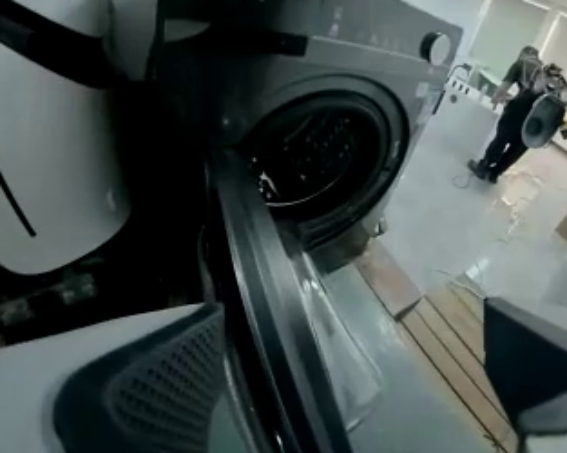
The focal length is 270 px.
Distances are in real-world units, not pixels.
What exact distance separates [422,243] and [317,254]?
96.5 cm

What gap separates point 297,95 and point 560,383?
44.9 centimetres

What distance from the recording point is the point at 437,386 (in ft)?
2.679

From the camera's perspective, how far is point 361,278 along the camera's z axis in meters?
1.024

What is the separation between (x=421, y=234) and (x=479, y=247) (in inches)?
18.08

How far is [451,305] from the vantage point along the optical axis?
109.5cm

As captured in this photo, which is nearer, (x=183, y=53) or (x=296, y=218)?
(x=183, y=53)

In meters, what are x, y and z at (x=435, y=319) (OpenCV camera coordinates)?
(0.600, 0.411, 1.011)

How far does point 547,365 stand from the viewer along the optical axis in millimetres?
59

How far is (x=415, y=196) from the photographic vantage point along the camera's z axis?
6.135ft

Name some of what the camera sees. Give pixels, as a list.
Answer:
- door [267,350]

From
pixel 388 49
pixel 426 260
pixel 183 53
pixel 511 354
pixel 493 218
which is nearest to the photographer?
pixel 511 354

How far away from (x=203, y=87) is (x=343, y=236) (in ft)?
2.135

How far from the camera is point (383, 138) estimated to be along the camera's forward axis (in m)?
0.583

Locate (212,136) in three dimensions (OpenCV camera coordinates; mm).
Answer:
(-114, -136, 423)

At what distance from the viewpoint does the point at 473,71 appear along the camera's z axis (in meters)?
4.049

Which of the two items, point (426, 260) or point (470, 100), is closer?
point (426, 260)

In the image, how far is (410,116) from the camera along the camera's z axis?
21.22 inches
